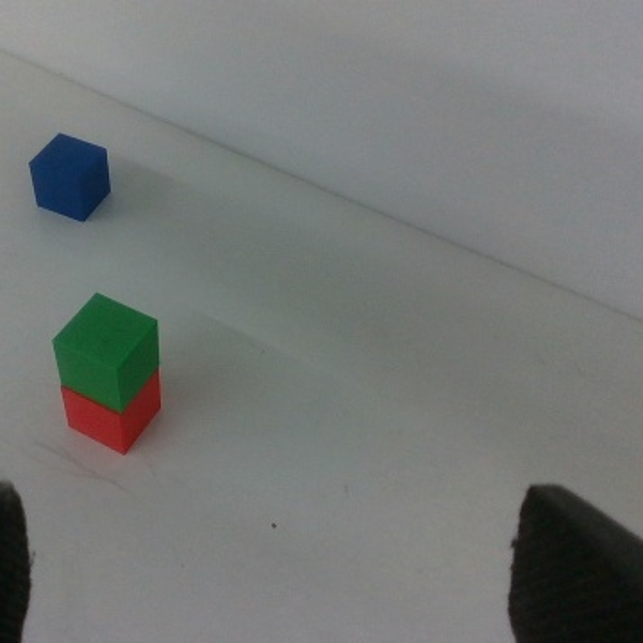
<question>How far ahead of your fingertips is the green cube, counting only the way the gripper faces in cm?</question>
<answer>38.2</answer>
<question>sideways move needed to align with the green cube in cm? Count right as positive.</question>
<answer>-8.9</answer>
